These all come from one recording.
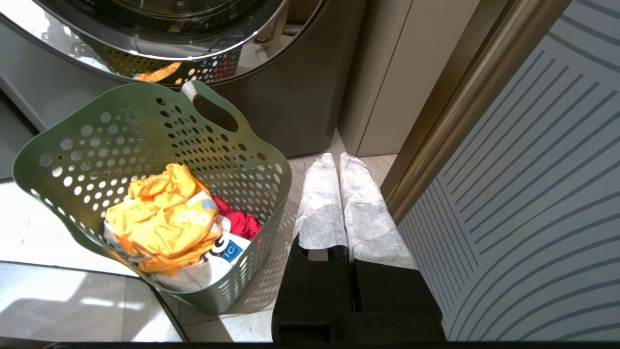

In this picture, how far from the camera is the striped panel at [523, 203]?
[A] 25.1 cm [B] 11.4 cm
A
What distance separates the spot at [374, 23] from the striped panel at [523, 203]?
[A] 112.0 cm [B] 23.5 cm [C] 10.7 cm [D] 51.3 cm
D
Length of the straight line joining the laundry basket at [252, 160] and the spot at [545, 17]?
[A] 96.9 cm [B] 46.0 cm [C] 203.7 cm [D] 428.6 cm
B
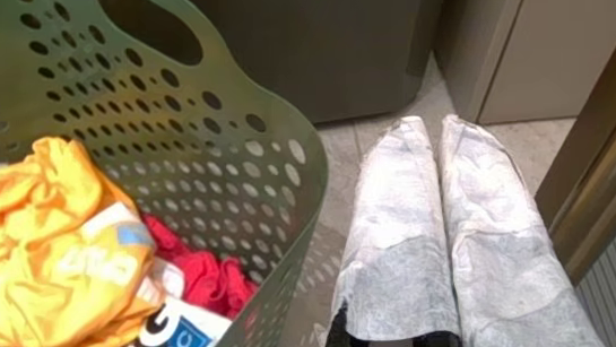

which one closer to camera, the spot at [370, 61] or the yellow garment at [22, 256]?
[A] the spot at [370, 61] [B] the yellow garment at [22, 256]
B
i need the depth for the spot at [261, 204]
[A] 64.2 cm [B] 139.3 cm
A
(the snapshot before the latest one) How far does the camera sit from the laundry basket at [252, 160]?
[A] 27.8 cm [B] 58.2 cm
B
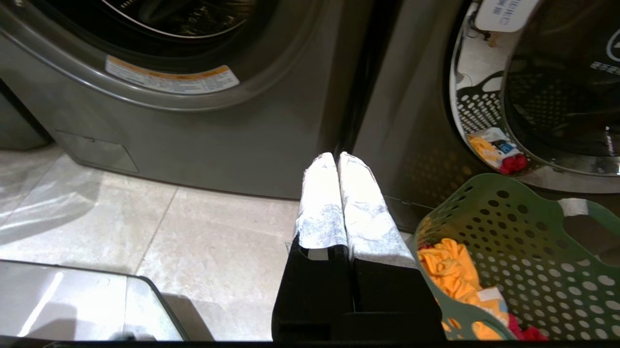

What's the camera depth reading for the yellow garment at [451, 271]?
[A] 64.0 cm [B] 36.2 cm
A
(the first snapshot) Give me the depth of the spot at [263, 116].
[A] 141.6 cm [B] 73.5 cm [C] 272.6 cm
B
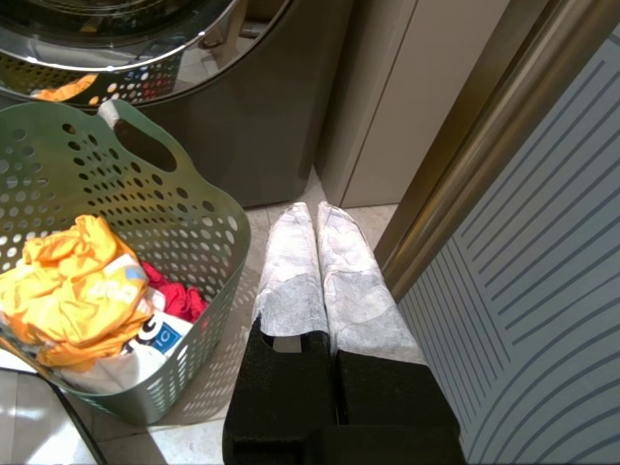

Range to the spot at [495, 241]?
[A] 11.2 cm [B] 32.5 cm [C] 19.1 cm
B
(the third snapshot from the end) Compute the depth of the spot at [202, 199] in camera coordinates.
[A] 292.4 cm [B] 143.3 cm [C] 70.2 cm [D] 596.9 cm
C
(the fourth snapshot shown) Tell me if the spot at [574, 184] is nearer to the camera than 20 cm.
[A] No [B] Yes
A
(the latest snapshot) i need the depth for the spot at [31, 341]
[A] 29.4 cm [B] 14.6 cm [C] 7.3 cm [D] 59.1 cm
D
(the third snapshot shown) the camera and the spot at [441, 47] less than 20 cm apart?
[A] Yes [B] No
B
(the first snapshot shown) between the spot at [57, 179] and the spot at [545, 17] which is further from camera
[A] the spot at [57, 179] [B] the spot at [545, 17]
A
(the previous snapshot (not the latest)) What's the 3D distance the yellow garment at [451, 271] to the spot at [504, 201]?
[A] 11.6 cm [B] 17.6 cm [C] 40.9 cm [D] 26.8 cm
B
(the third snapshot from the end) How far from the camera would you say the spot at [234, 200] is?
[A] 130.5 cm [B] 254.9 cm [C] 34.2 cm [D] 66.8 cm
D
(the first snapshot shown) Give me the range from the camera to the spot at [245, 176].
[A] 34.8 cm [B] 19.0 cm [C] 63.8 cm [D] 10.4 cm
C
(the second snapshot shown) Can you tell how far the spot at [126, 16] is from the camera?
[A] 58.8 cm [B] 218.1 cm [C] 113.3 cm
A
